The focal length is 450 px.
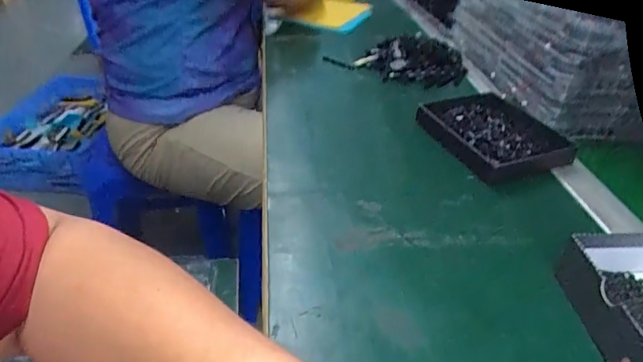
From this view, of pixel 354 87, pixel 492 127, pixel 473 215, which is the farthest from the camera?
pixel 354 87

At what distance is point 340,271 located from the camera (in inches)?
13.54

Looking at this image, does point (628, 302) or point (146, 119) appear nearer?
point (628, 302)

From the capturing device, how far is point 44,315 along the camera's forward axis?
0.255m

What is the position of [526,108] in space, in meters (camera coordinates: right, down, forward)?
(0.250, -0.089, 0.545)

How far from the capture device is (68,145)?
59.78 inches

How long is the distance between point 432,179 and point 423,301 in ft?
0.557

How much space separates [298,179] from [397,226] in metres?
0.108

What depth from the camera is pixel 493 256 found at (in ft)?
1.203

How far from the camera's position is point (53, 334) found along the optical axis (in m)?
0.249

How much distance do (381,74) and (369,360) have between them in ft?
1.552

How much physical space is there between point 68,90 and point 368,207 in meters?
1.833

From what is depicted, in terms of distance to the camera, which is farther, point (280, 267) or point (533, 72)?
point (533, 72)

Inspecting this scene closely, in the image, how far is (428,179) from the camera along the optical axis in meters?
0.467

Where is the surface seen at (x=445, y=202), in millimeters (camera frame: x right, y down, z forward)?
(118, 21, 426)

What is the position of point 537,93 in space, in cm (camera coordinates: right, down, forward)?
(25.8, -10.5, 53.7)

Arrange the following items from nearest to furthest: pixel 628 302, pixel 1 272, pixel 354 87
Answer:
pixel 1 272, pixel 628 302, pixel 354 87

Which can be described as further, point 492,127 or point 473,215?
point 492,127

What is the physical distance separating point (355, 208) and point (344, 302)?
0.108m

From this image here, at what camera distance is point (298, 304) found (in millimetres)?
320

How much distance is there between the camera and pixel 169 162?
0.831 m

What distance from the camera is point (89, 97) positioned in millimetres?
1732

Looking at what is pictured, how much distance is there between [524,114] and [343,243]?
1.049 feet
